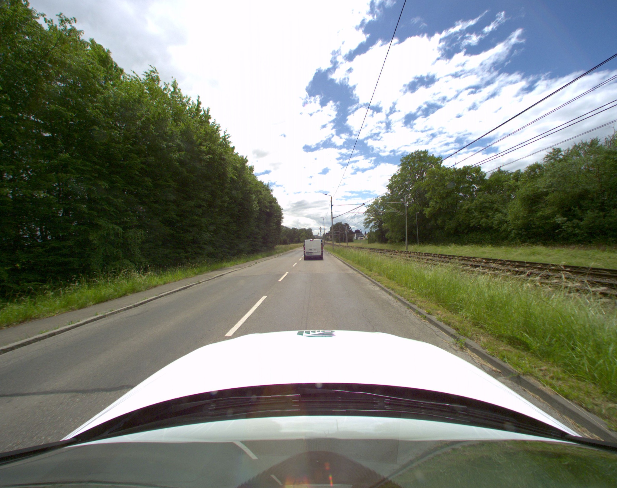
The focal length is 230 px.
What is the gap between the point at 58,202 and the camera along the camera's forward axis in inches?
331

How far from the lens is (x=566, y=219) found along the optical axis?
20695 mm

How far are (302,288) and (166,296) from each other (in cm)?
441

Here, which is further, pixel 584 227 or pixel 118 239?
pixel 584 227

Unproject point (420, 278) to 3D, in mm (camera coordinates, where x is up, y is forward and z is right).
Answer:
(-978, 6407, 3002)

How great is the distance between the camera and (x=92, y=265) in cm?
1077

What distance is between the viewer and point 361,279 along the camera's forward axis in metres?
9.42

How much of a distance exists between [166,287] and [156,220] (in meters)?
5.98

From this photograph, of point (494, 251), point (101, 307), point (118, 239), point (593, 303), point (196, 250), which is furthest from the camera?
point (494, 251)

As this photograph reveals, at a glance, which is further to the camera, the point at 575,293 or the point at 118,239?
the point at 118,239

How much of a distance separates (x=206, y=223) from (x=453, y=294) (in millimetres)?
19291

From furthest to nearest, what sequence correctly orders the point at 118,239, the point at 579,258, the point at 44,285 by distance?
the point at 579,258
the point at 118,239
the point at 44,285

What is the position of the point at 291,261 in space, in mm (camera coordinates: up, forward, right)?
(-1560, 18834, -1742)

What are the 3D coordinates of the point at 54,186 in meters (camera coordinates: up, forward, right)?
(1.98, 8.27, -9.26)

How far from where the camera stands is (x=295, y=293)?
702cm

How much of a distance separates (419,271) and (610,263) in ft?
41.7

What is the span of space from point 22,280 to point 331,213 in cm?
3123

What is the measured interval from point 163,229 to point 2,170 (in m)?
8.14

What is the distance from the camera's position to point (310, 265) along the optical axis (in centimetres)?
1569

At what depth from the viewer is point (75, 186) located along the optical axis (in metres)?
9.29

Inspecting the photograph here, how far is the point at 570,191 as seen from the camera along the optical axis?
18.9m

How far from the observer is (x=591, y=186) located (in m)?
17.3

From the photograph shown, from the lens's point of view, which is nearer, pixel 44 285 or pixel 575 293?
pixel 575 293
